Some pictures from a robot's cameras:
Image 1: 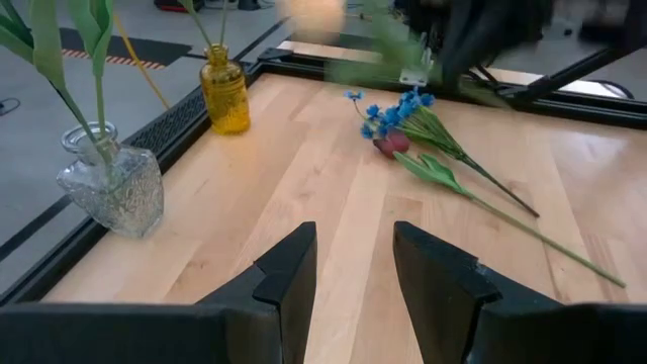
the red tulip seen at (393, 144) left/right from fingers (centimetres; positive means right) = 9
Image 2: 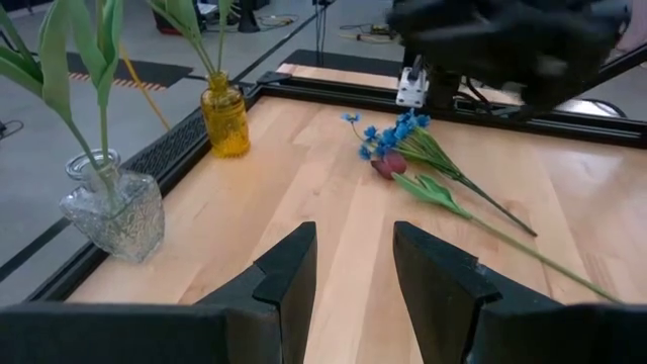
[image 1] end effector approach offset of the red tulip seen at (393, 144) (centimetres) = 37
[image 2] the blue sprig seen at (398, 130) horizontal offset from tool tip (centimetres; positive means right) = 10
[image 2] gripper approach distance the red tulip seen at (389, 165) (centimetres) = 37
